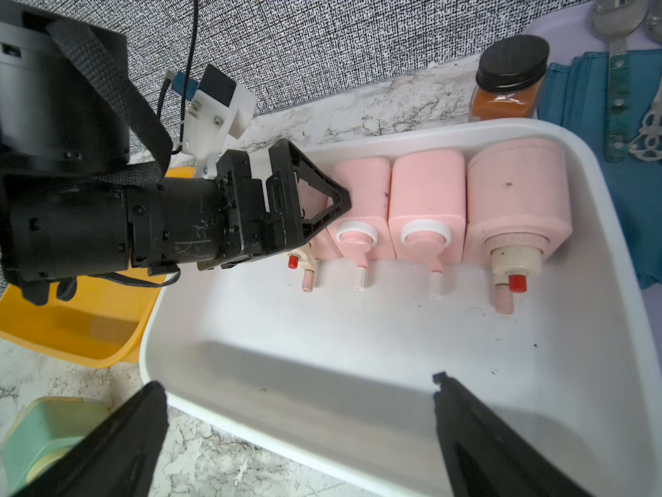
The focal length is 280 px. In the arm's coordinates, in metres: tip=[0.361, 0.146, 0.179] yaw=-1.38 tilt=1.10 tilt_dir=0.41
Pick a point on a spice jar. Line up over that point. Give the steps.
Spice jar: pixel (512, 69)
Where the gripper would land: (383, 423)
Offset right in the image ≈ 0.142 m
Offset up in the image ≈ 0.198 m
Image right, in the arm's axes = (cos(yaw), sin(yaw)) = (cos(-1.38), sin(-1.38)) = (0.190, -0.982)
Image up, in the arm's axes = (-sin(yaw), cos(yaw)) = (0.982, 0.190)
Move = offset right × image right + offset up × image up = 0.142 × (0.190, -0.982) + 0.198 × (0.982, 0.190) = (0.221, -0.102) m
Goal = tip + move = (0.361, 0.146) + (0.221, -0.102) = (0.582, 0.044) m
Distance to move = √(0.221² + (-0.102)²) = 0.243 m
Already lined up (within 0.02 m)? 0.243 ≥ 0.02, so no
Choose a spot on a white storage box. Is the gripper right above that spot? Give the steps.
White storage box: pixel (305, 371)
Where the gripper would land: (383, 423)
Offset right in the image ≈ -0.069 m
Offset up in the image ≈ 0.041 m
Image right, in the arm's axes = (cos(yaw), sin(yaw)) = (cos(-1.38), sin(-1.38)) = (0.190, -0.982)
Image up, in the arm's axes = (-sin(yaw), cos(yaw)) = (0.982, 0.190)
Move = offset right × image right + offset up × image up = -0.069 × (0.190, -0.982) + 0.041 × (0.982, 0.190) = (0.027, 0.076) m
Goal = tip + move = (0.361, 0.146) + (0.027, 0.076) = (0.388, 0.222) m
Distance to move = √(0.027² + 0.076²) = 0.081 m
Lined up (within 0.02 m)? 0.081 ≥ 0.02, so no
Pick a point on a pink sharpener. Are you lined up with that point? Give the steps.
Pink sharpener: pixel (429, 174)
Where the gripper would land: (383, 423)
Offset right in the image ≈ 0.073 m
Offset up in the image ≈ 0.151 m
Image right, in the arm's axes = (cos(yaw), sin(yaw)) = (cos(-1.38), sin(-1.38)) = (0.190, -0.982)
Image up, in the arm's axes = (-sin(yaw), cos(yaw)) = (0.982, 0.190)
Move = offset right × image right + offset up × image up = 0.073 × (0.190, -0.982) + 0.151 × (0.982, 0.190) = (0.162, -0.043) m
Goal = tip + move = (0.361, 0.146) + (0.162, -0.043) = (0.523, 0.103) m
Distance to move = √(0.162² + (-0.043)²) = 0.168 m
Lined up (within 0.02 m)? 0.168 ≥ 0.02, so no
